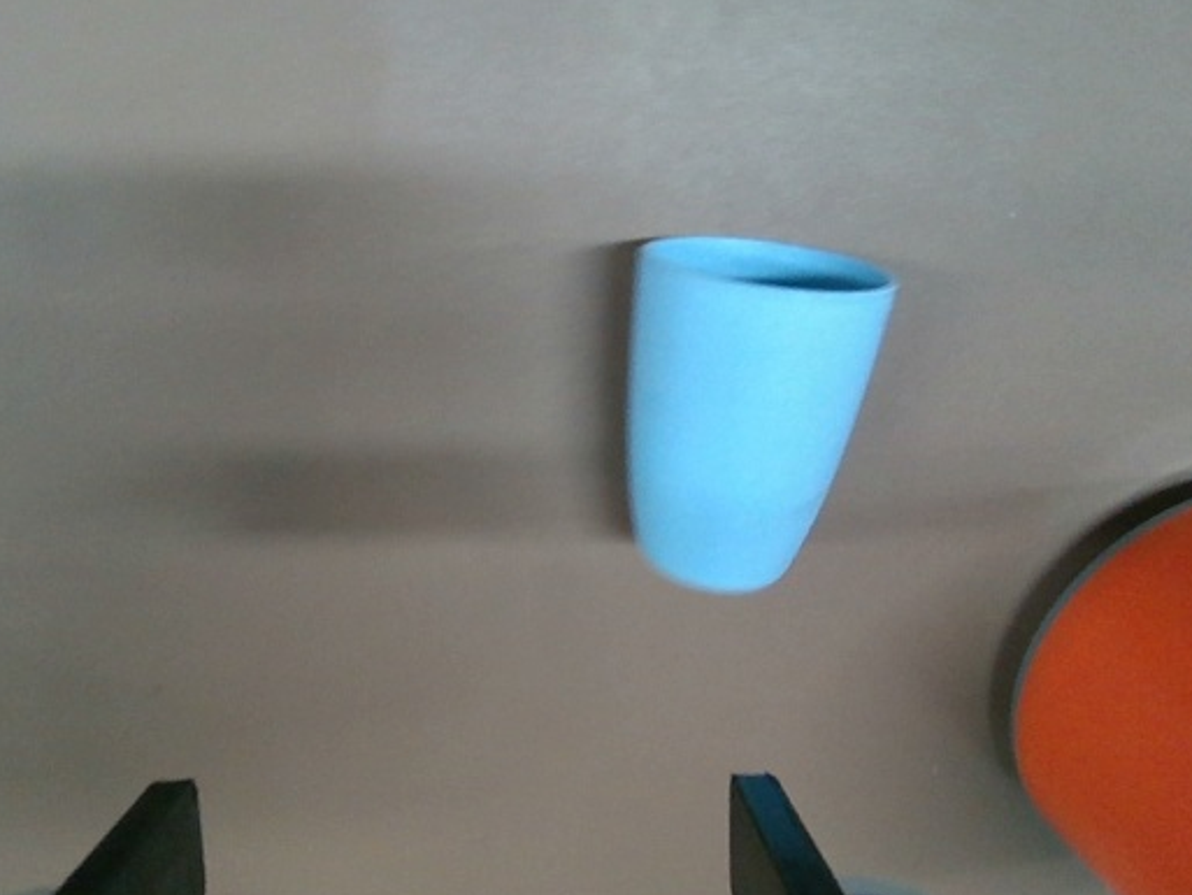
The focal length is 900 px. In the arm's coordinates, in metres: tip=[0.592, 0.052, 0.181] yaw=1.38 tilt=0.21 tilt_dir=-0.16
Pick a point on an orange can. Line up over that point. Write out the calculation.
Orange can: pixel (1160, 731)
Where the gripper would land: (487, 472)
Error right in the image ≈ 0.217 m
Error up in the image ≈ -0.067 m
Image right, in the arm's axes = (cos(yaw), sin(yaw)) = (cos(1.38), sin(1.38)) = (0.190, 0.982)
Image up, in the arm's axes = (-sin(yaw), cos(yaw)) = (-0.982, 0.190)
Move = error right × image right + error up × image up = 0.217 × (0.190, 0.982) + (-0.067) × (-0.982, 0.190) = (0.107, 0.200) m
Goal = tip + move = (0.592, 0.052) + (0.107, 0.200) = (0.699, 0.252) m
Length of the move = √(0.107² + 0.200²) = 0.227 m
Lined up to begin with (within 0.02 m)? 0.227 ≥ 0.02, so no
